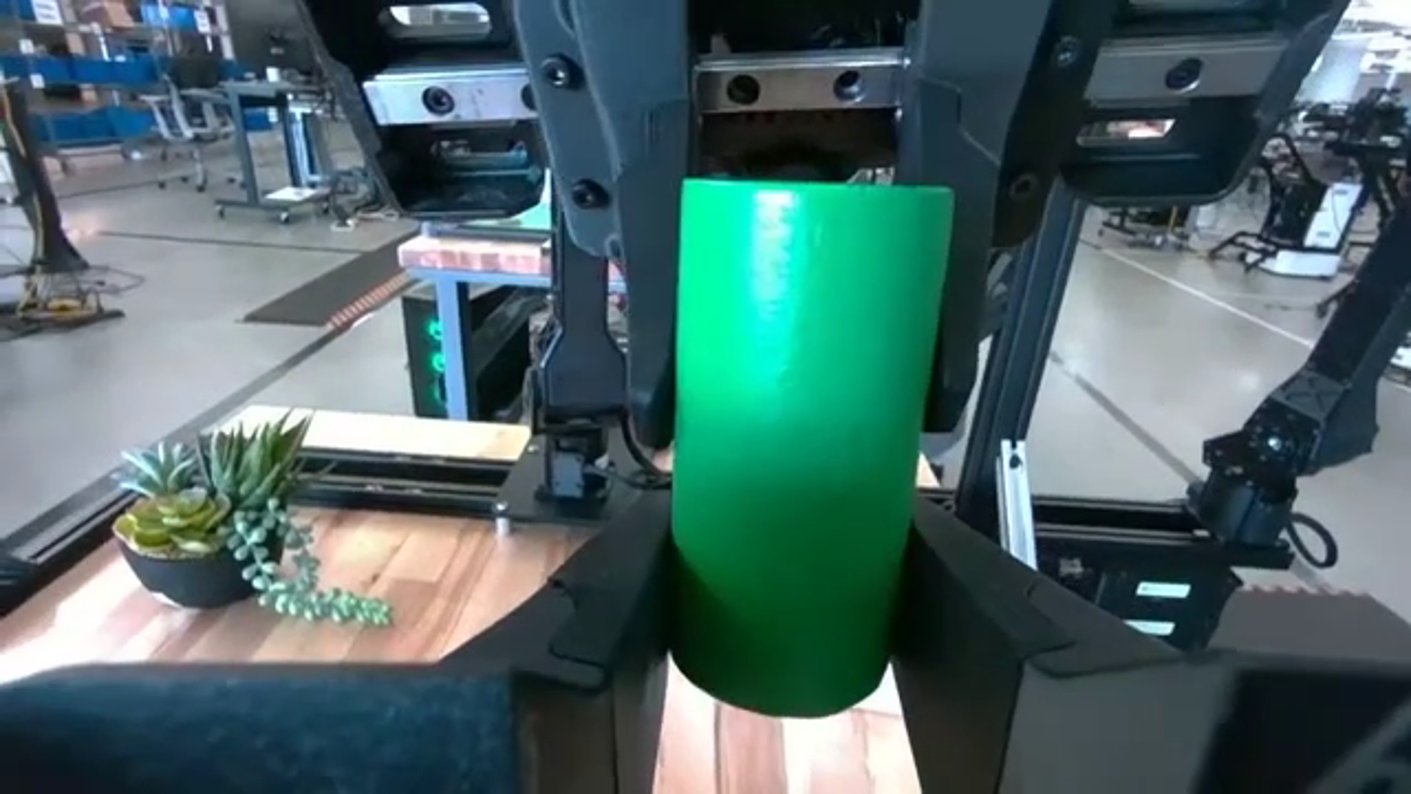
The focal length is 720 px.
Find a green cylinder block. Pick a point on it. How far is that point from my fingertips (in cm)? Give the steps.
Where the fingertips would meet: at (775, 528), depth ≈ 11.0 cm
Green cylinder block: at (810, 256), depth ≈ 7.2 cm
Forward = object depth - fingertip depth = 7.2 - 11.0 = -3.8 cm
Right of the fingertips ≈ 0.0 cm
Down from the fingertips ≈ -3.4 cm
Straight-line distance = √(forward² + right² + down²) = √((-3.8)² + 0.0² + (-3.4)²) = 5.1 cm
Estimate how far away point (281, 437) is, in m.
0.528
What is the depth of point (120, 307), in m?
3.646
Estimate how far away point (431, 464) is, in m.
0.692
